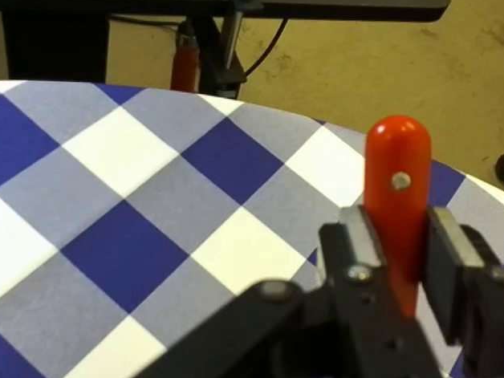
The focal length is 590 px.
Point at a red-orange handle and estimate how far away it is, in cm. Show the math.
Position in the image: (397, 166)
Edge pixels: (368, 215), (426, 216)
Size in pixels = √((426 - 368)² + (216 - 215)²) = 58 px
Actual size ≈ 1.6 cm
Depth = focal length × actual size / size in pixels = 590 × 1.6 / 58 = 16.3 cm
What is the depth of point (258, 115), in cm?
34.8
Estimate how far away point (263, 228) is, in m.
0.305
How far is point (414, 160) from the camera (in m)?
0.160
